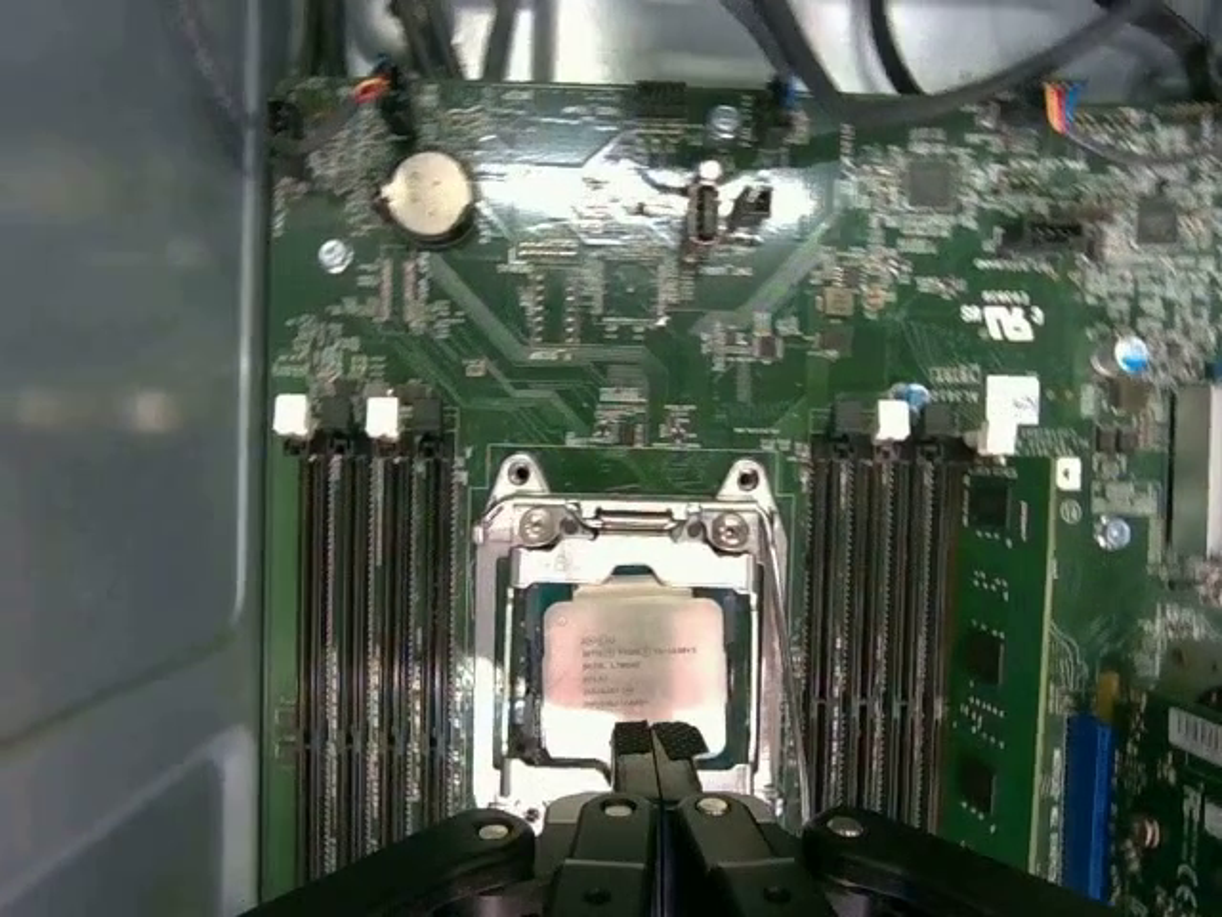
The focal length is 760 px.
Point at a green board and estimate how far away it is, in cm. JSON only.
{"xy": [951, 256], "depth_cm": 18.7}
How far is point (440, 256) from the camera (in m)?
0.18
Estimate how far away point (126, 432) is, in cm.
13.5
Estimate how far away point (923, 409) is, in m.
0.17
